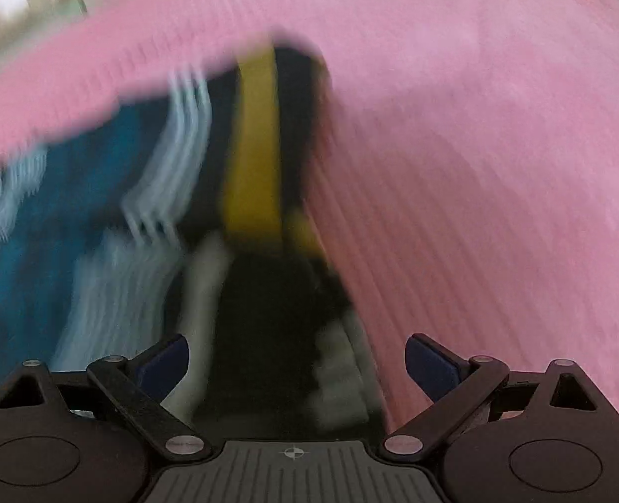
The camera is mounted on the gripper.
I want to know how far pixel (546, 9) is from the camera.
34.0 cm.
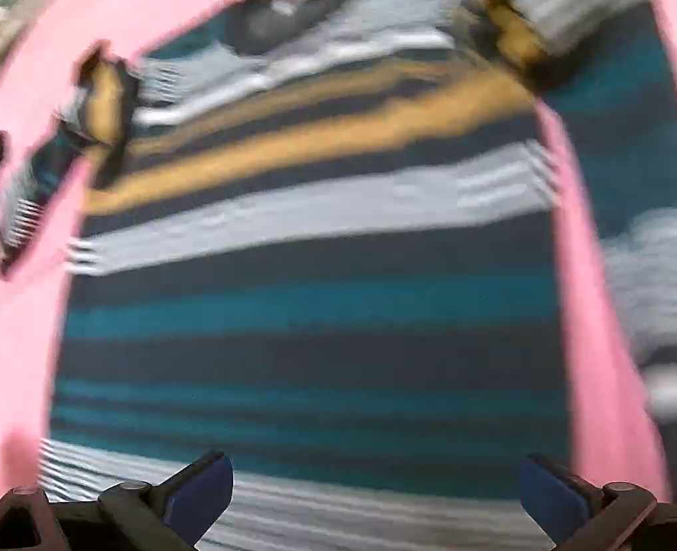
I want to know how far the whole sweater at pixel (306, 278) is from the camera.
29.3 cm.
